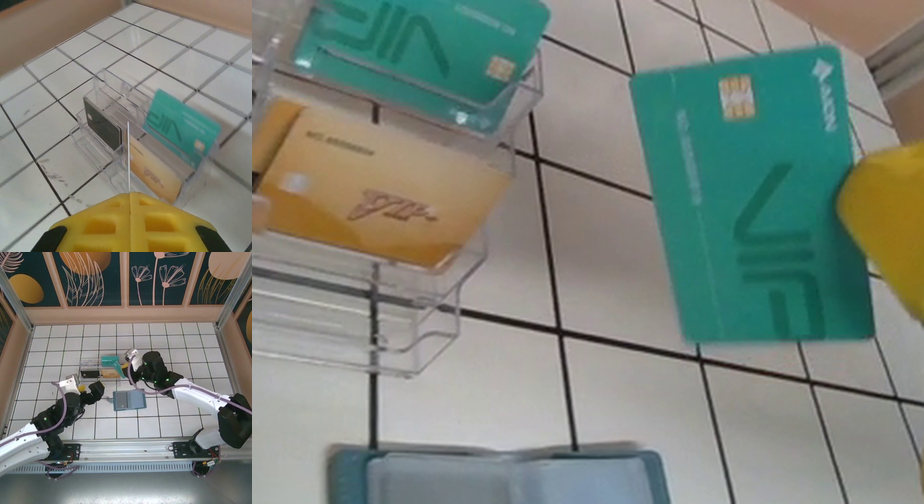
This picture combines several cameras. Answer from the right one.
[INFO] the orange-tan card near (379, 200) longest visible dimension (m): 0.086
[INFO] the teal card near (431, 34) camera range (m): 0.294
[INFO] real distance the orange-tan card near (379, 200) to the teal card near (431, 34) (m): 0.063
